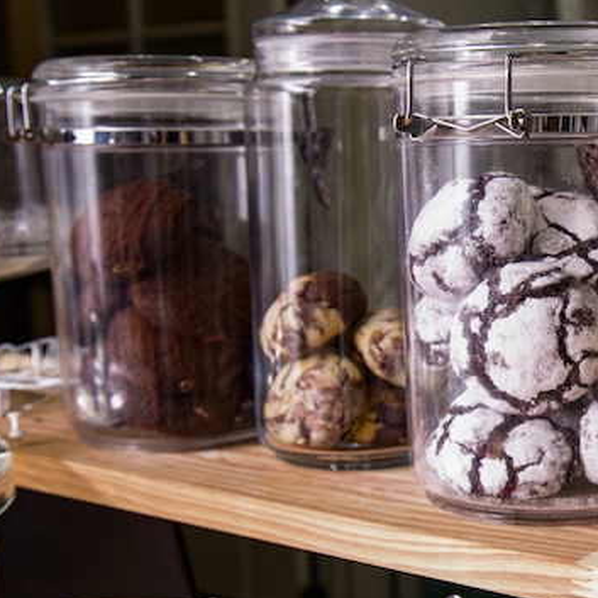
i need the depth for the chocolate cookie at (529, 337)
(Unit: millimetres) Return JSON.
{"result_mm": 757}
